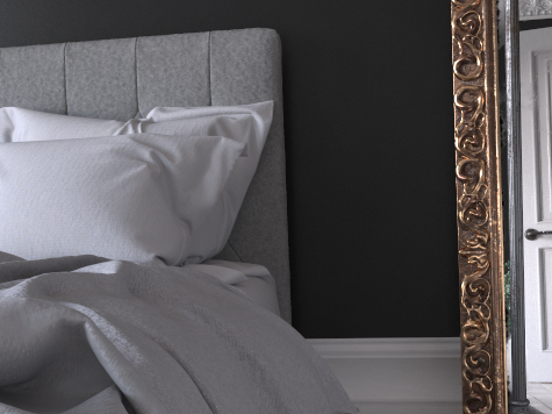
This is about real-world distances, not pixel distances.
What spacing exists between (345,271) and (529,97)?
756mm

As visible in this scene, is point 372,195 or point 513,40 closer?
point 513,40

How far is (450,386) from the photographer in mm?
3226

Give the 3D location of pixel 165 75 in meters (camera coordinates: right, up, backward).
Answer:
(-0.34, 0.40, -3.14)

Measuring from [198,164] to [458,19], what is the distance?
2.94ft

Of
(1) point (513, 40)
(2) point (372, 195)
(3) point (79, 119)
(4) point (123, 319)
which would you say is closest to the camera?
(4) point (123, 319)

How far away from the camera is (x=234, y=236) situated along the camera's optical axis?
10.3 feet

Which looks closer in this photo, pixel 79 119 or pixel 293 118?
pixel 79 119

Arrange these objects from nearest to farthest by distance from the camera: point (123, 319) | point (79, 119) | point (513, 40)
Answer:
point (123, 319) → point (513, 40) → point (79, 119)

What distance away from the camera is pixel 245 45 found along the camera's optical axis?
3.12 meters

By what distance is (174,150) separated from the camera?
2.76 meters

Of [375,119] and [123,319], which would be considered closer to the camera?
[123,319]

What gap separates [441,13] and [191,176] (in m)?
0.97

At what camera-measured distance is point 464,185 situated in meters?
3.04

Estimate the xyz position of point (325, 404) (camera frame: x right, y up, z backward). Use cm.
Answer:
(11, -42, -220)

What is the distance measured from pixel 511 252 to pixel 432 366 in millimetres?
796

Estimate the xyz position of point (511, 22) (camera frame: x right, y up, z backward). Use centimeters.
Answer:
(55, 43, -251)

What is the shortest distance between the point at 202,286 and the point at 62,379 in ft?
3.65

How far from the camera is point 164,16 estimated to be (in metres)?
3.30

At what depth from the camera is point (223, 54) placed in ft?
10.2

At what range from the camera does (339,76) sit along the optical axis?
3240 millimetres

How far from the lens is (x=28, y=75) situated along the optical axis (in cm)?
320

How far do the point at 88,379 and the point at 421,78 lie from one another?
224cm
